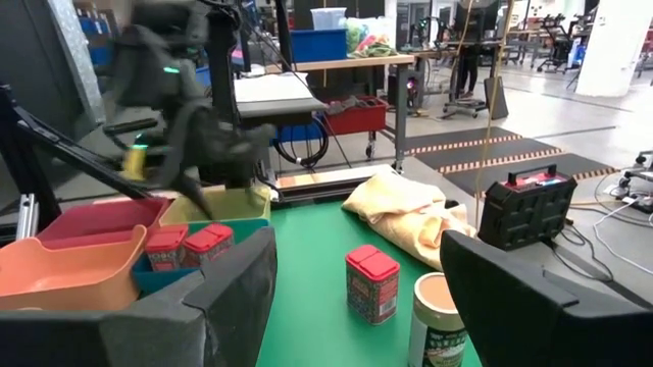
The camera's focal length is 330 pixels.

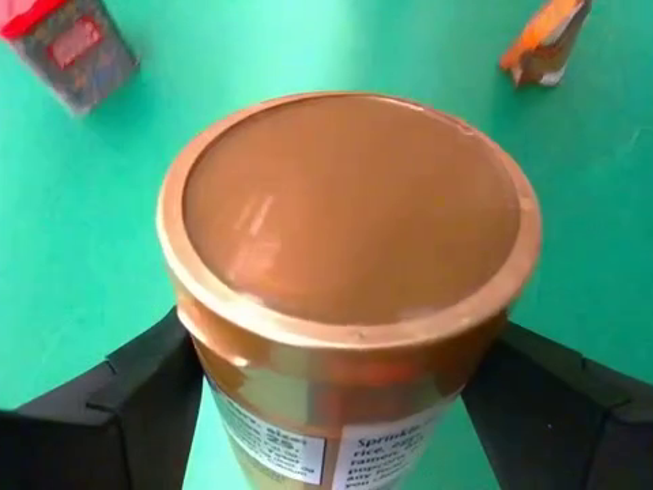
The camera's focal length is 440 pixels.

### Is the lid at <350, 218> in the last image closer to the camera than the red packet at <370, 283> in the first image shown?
yes

